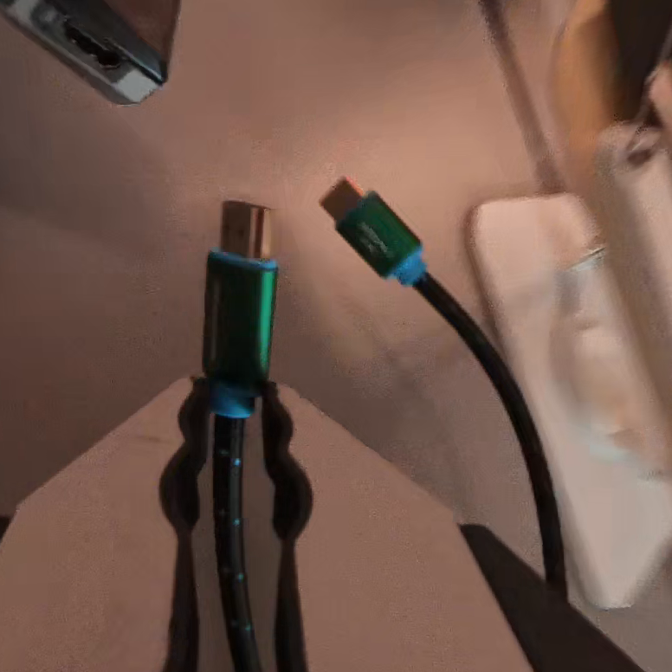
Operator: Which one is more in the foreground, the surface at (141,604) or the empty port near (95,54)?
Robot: the surface at (141,604)
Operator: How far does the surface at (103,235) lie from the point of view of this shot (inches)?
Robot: around 7.9 in
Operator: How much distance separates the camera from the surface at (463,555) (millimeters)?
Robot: around 90 mm
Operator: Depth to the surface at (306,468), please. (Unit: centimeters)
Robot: around 10.4 cm
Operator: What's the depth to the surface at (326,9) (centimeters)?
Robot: around 34.3 cm
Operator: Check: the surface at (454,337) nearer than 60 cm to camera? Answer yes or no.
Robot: yes
